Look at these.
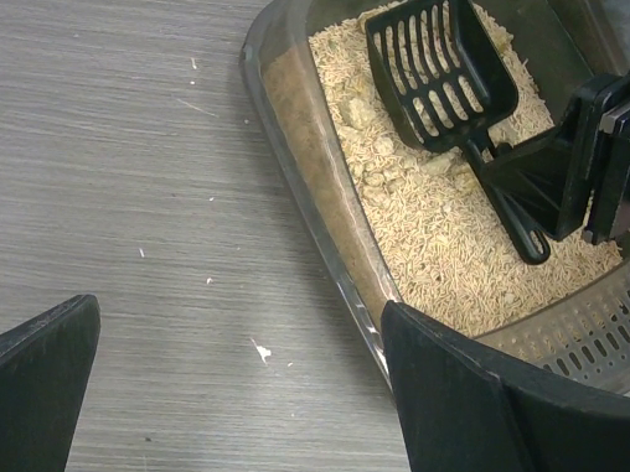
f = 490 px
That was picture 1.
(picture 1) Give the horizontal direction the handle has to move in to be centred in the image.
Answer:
Left.
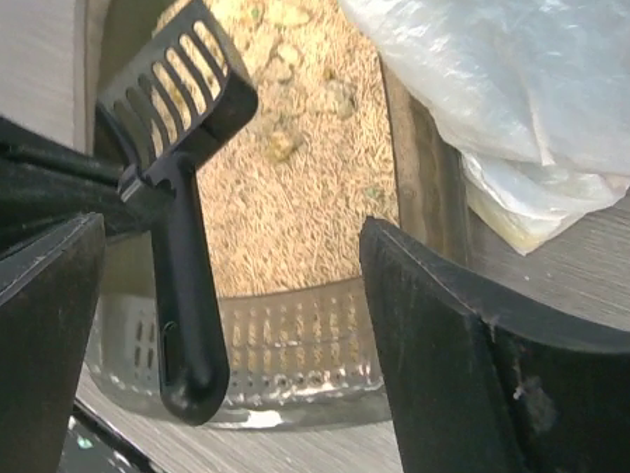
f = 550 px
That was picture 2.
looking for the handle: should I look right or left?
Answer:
Left.
